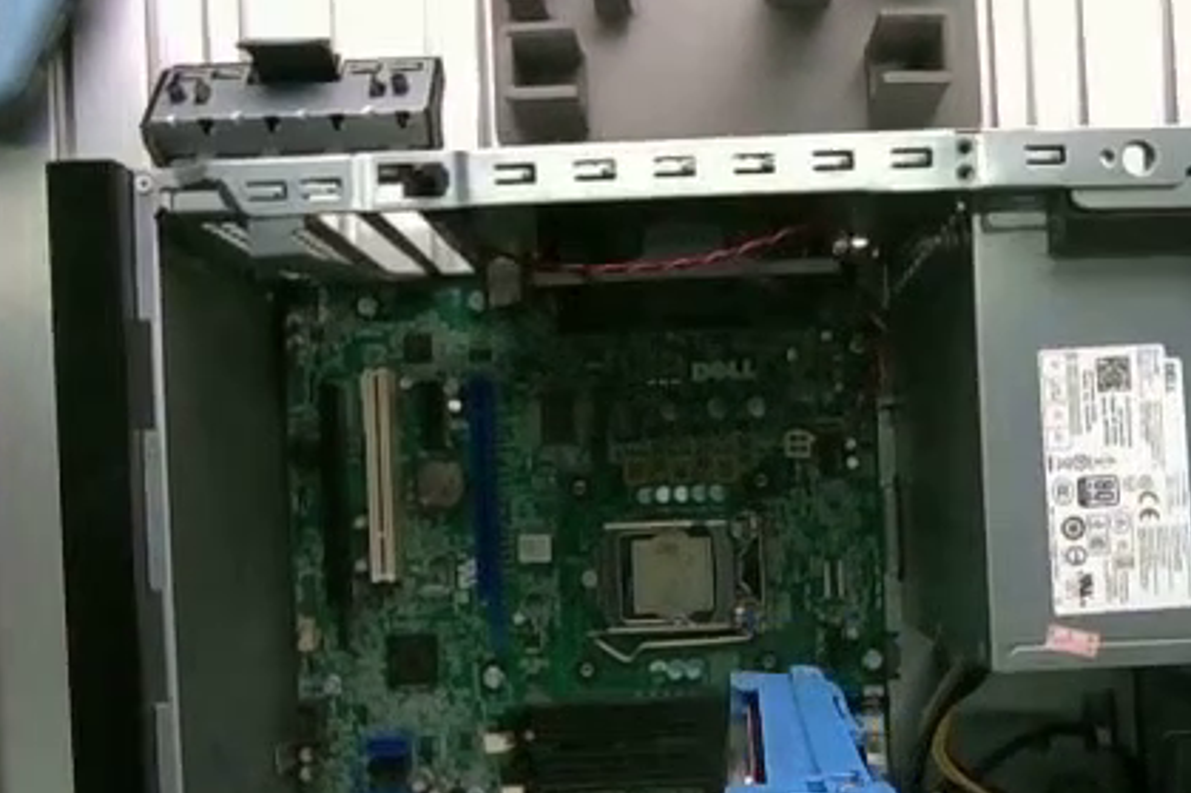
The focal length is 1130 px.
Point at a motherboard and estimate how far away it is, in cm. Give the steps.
Location: (575, 513)
Endpoints: (297, 580), (885, 571)
Size in pixels = sqrt((885 - 297)^2 + (580 - 571)^2) = 588 px
Physical size: about 24.4 cm
Depth = focal length * physical size / size in pixels = 1130 * 24.4 / 588 = 46.9 cm
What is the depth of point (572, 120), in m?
0.460
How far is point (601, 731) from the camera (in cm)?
46.2
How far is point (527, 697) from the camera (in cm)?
46.6
